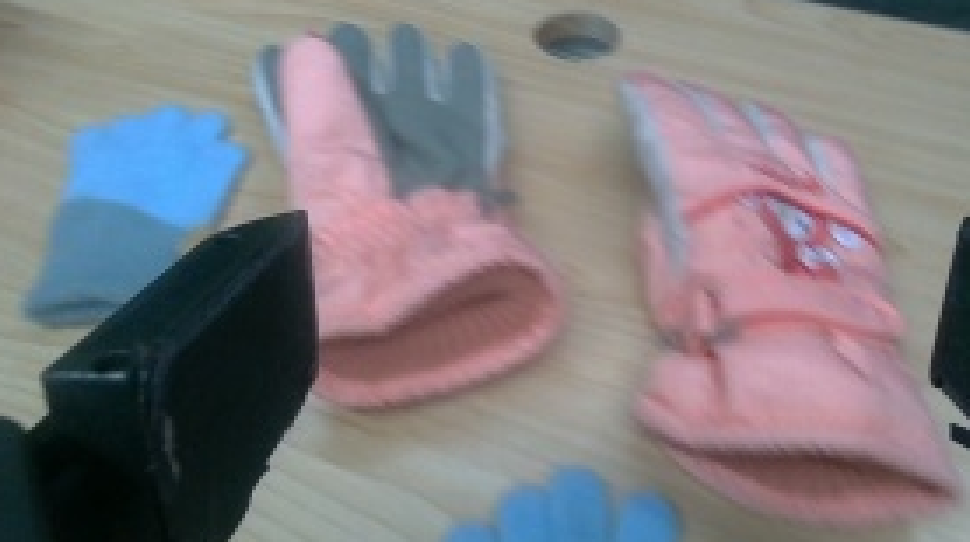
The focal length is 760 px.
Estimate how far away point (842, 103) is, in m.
0.397
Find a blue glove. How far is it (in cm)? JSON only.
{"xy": [155, 159], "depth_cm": 35.8}
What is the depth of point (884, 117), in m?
0.389
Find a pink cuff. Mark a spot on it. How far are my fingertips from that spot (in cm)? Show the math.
Where the fingertips would meet: pixel (608, 263), depth ≈ 11.2 cm
Pink cuff: pixel (439, 288), depth ≈ 25.3 cm
Forward = object depth - fingertip depth = 25.3 - 11.2 = 14.1 cm
Right of the fingertips ≈ -4.5 cm
Down from the fingertips ≈ 1.6 cm
Total distance = sqrt(forward^2 + right^2 + down^2) = sqrt(14.1^2 + (-4.5)^2 + 1.6^2) = 14.9 cm
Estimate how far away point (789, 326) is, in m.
0.244
